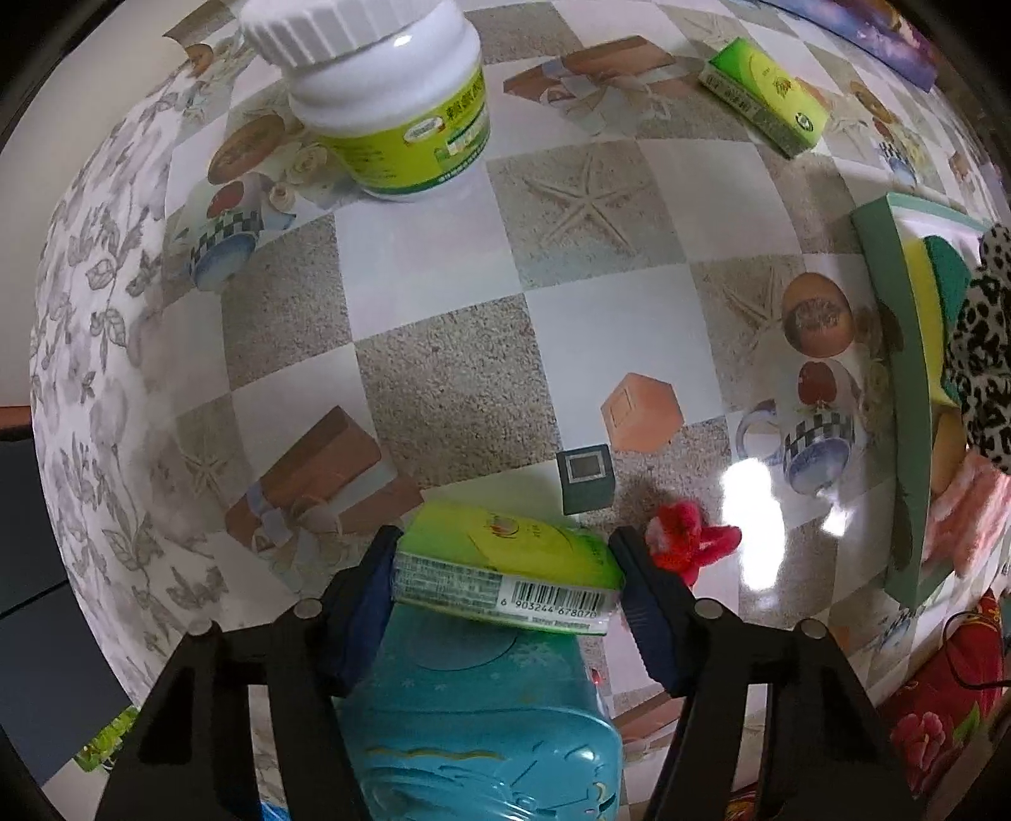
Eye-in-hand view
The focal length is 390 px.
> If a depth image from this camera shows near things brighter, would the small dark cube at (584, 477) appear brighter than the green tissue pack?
no
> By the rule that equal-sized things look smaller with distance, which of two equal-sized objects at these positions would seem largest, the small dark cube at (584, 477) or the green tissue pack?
the green tissue pack
